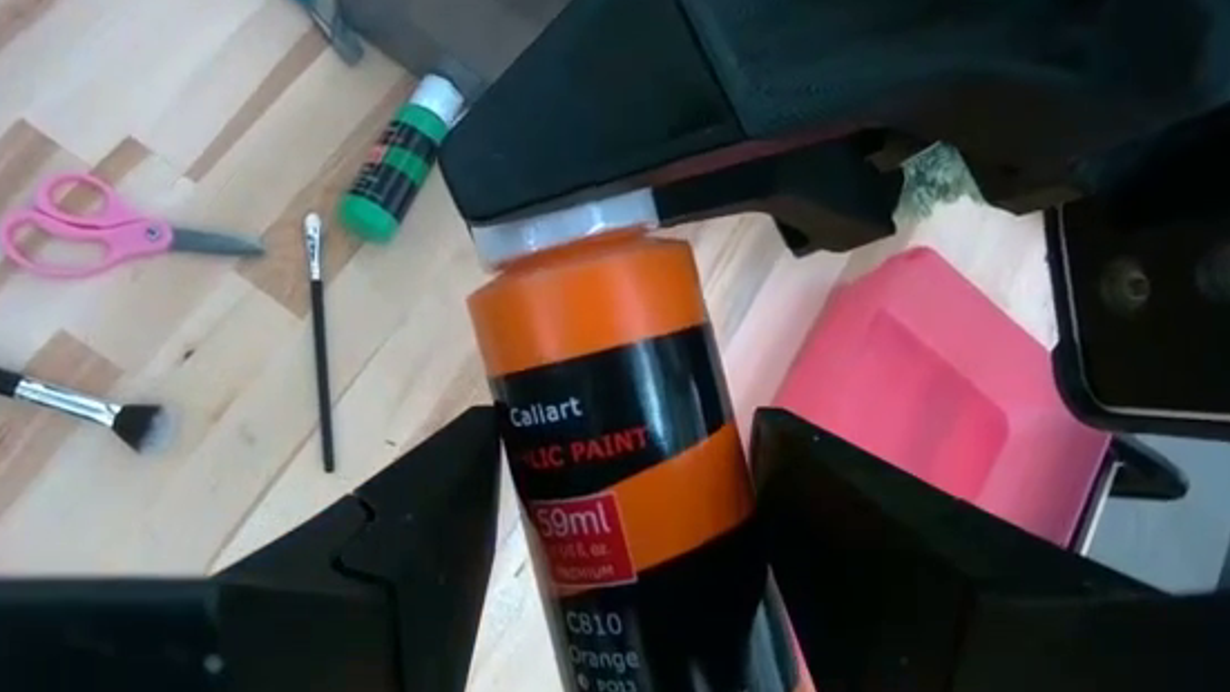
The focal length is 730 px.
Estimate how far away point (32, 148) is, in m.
0.38
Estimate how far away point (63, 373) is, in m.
0.36
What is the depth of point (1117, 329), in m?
0.12
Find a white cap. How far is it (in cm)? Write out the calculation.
Location: (512, 239)
Edge pixels: (476, 249), (654, 208)
Size in pixels = sqrt((654 - 476)**2 + (249 - 208)**2) = 183 px
Real size ~ 2.4 cm
Distance = focal length * real size / size in pixels = 730 * 2.4 / 183 = 9.6 cm
